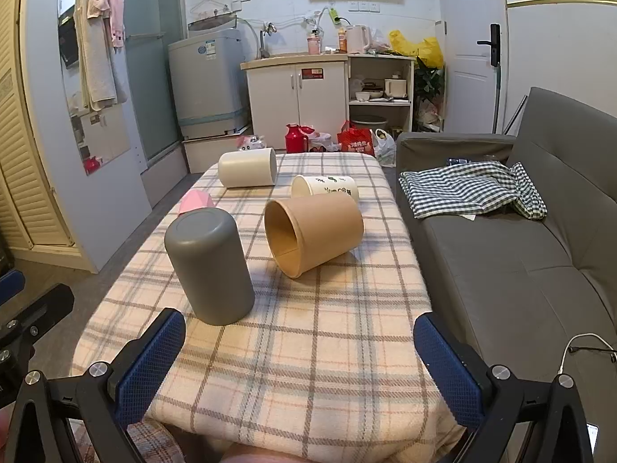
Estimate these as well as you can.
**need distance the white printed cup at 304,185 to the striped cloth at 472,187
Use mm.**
714 millimetres

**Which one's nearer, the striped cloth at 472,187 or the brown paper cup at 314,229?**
the brown paper cup

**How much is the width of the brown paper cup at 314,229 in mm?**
73 millimetres

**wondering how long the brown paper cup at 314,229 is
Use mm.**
116 millimetres

